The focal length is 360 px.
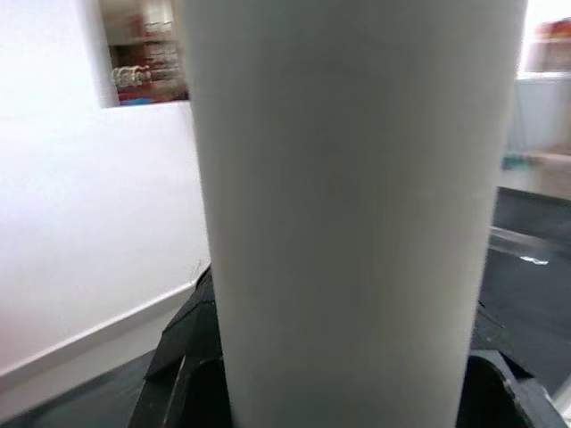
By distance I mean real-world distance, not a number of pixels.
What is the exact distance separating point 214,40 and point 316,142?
1.7 cm

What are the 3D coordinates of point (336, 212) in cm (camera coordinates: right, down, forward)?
(0.6, 0.0, 4.5)

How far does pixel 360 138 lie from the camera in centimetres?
4.2

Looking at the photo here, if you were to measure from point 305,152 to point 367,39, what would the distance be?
0.014 m

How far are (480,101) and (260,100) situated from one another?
28 mm

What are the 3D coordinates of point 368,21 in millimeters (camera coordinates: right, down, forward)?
(9, -21, 39)

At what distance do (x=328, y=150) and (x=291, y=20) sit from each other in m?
0.015

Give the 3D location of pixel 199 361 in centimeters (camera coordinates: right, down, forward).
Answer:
(-1.5, 2.5, 6.1)

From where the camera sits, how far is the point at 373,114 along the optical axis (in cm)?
4.1

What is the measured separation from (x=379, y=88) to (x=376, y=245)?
0.020 metres

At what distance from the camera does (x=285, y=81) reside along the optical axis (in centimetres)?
4.2

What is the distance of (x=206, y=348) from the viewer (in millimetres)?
63

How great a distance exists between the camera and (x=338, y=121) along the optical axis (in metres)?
0.041

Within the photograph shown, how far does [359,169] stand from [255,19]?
0.82 inches

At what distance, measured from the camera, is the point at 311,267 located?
49 millimetres

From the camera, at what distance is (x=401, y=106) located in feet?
0.136

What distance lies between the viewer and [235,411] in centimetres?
6.1

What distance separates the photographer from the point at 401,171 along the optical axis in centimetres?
4.4
